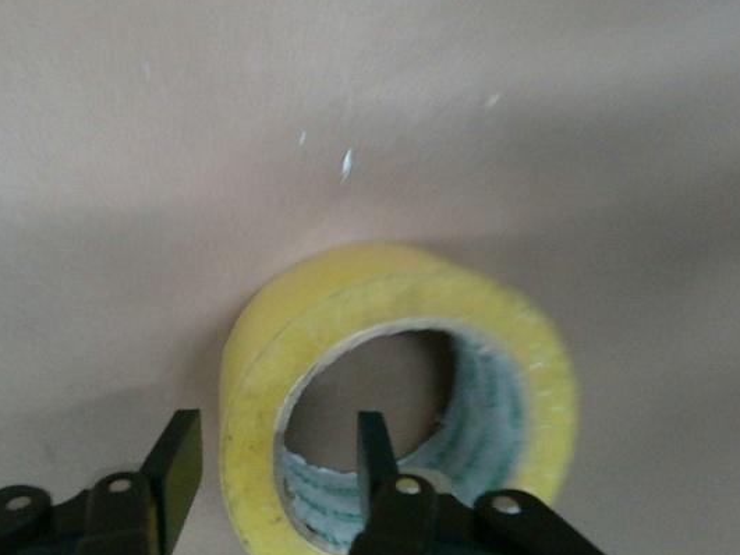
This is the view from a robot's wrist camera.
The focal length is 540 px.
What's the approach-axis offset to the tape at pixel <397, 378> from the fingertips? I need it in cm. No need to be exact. 3 centimeters forward.
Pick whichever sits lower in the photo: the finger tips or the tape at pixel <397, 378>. The finger tips.
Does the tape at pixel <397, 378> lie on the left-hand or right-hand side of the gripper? Right!
